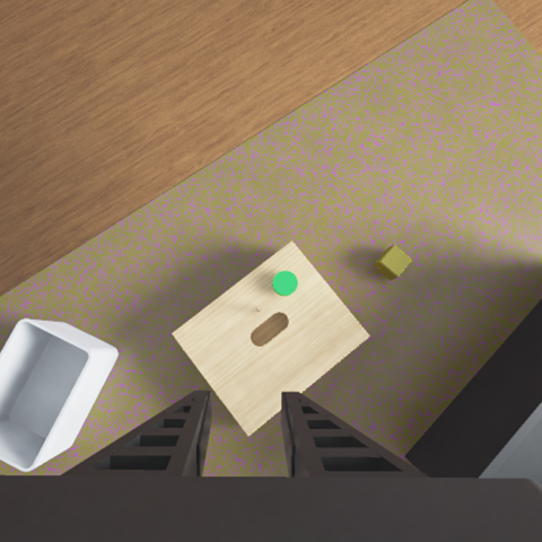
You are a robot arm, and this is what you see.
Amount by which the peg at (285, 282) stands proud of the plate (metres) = 0.012m
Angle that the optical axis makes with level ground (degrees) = 80 deg
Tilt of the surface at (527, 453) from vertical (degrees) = 90 deg
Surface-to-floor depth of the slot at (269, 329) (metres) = 0.022m
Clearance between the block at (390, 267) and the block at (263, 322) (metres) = 0.070m
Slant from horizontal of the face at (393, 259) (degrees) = 0 deg
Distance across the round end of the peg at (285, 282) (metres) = 0.027m
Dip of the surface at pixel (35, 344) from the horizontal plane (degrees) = 90 deg
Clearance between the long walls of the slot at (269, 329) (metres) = 0.020m
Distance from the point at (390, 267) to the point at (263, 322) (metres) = 0.160m
